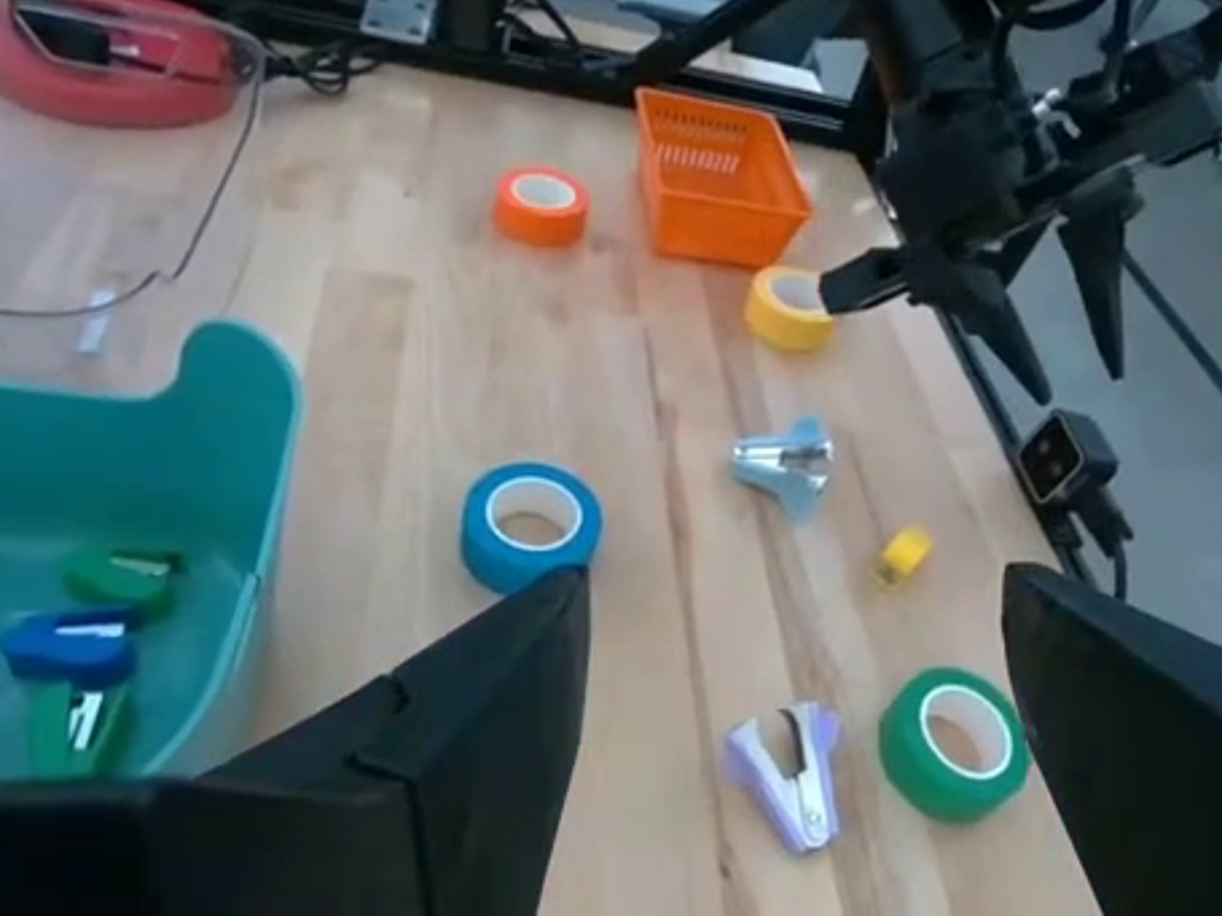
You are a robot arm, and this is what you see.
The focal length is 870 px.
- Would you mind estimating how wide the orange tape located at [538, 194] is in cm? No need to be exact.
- Approx. 6cm
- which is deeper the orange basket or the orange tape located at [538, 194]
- The orange basket
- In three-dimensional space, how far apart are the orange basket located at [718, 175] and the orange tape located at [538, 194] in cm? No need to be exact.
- Approx. 18cm
